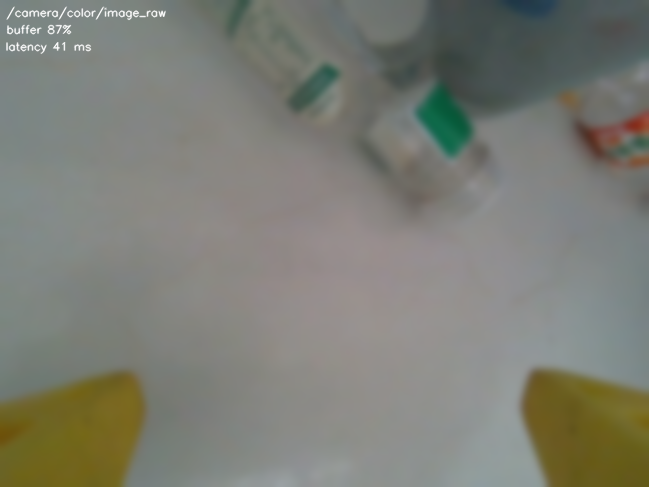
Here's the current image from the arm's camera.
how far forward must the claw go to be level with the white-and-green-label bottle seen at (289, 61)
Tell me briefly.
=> Something like 3.6 inches.
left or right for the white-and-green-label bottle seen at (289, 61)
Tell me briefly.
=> From what I can see, left.
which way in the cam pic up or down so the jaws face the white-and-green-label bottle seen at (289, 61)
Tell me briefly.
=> Up.
